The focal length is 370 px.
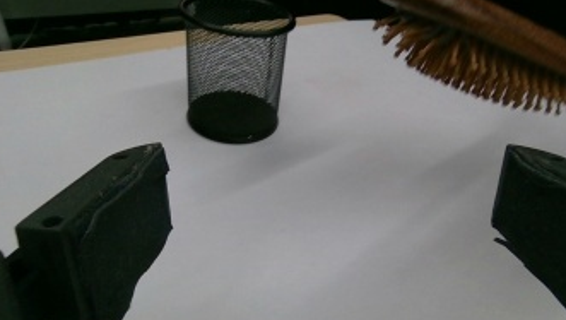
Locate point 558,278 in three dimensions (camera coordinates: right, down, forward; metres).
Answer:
(0.057, 0.024, 0.072)

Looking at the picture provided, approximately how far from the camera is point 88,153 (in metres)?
0.287

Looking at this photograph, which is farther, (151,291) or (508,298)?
(508,298)

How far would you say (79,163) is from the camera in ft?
0.912

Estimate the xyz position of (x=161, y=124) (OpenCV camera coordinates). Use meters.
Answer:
(-0.105, -0.031, 0.331)

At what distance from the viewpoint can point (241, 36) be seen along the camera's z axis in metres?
0.260

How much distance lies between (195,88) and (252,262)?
0.496ft

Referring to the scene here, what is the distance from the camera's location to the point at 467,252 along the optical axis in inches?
9.92

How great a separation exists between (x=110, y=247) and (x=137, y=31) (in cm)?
222.3

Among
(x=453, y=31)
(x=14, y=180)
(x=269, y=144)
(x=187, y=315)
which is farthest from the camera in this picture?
(x=269, y=144)

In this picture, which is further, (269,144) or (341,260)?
(269,144)

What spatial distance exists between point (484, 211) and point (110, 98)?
34.3 cm

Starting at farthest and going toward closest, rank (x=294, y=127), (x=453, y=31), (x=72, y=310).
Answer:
(x=294, y=127) > (x=453, y=31) > (x=72, y=310)

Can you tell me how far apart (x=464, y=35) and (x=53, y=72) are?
37.5 cm

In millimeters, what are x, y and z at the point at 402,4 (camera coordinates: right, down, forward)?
(56, -73, 170)

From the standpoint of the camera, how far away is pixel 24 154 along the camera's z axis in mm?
277

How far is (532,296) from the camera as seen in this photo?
228 millimetres

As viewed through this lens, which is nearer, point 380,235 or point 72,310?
point 72,310

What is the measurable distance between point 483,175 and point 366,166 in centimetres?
11.1

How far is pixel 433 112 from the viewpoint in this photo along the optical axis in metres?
0.414

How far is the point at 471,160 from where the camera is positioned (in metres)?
0.345

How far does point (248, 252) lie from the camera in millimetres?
232

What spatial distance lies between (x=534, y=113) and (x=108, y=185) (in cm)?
51.7
